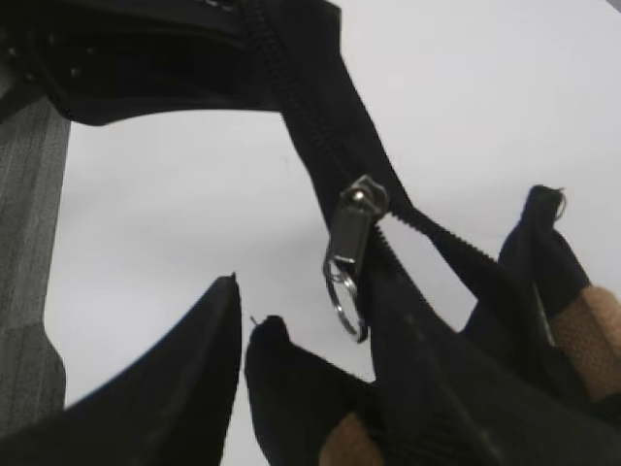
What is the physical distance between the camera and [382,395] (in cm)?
10.9

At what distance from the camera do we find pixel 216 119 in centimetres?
47.9

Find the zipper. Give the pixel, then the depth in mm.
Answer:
(351, 254), 111 mm

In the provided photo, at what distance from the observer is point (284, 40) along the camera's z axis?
104 mm

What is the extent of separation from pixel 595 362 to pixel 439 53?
398 mm

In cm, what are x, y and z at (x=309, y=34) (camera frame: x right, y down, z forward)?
(-0.1, -4.0, 10.5)

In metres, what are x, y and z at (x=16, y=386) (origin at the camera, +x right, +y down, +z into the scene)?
(-0.713, 0.412, 1.153)

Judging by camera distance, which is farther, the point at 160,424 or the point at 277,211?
the point at 277,211

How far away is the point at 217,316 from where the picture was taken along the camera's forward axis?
95mm

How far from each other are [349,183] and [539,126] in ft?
1.129

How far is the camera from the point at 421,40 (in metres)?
0.489

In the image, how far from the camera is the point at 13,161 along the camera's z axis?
5.483 ft

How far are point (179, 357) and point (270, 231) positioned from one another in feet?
1.002

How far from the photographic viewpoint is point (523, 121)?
1.314 ft

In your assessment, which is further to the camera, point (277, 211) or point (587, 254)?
point (277, 211)

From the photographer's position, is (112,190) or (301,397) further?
(112,190)

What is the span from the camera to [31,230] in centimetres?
146.0
